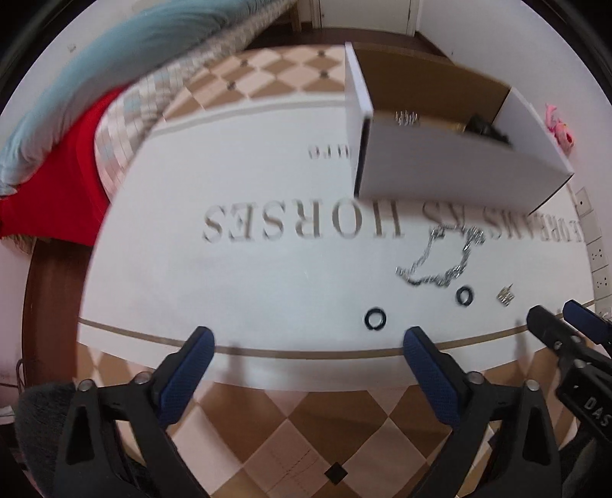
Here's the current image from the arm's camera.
range to the small metal earring @ (505, 297)	13cm
the cloth @ (229, 268) depth (from camera)	15cm
the white cardboard box @ (451, 168)–the point at (225, 238) distance	16cm
distance from the small metal earring @ (505, 297) to the cloth @ (229, 268)	20cm
the point at (328, 93) to the point at (124, 263) straight line	26cm
